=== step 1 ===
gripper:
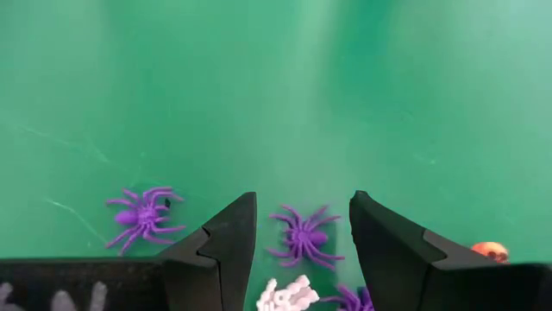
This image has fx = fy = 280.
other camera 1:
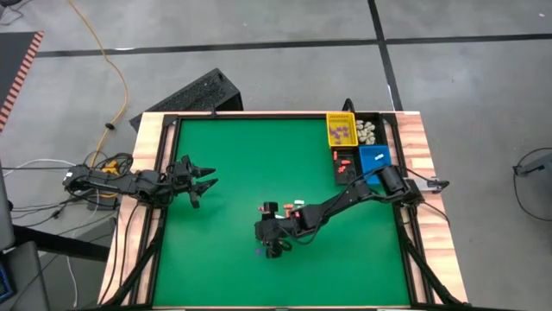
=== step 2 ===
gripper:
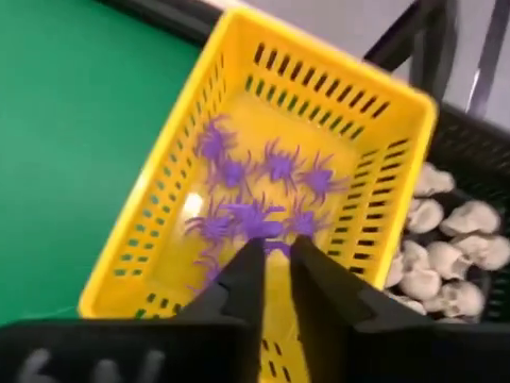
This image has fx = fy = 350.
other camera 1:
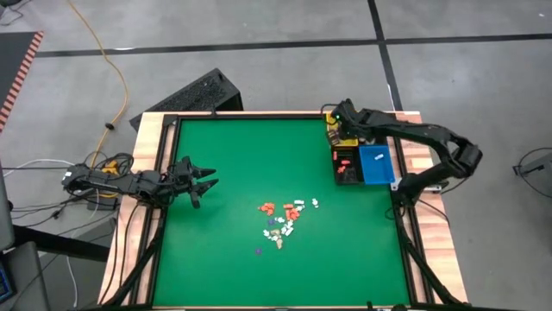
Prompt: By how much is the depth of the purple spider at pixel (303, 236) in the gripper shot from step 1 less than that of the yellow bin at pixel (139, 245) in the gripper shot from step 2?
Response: 3.3 centimetres.

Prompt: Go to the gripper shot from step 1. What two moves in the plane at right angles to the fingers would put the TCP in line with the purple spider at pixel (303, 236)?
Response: 0.0 centimetres to the left, 2.1 centimetres down.

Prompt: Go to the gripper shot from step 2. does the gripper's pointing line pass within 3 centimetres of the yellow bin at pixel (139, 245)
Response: No.

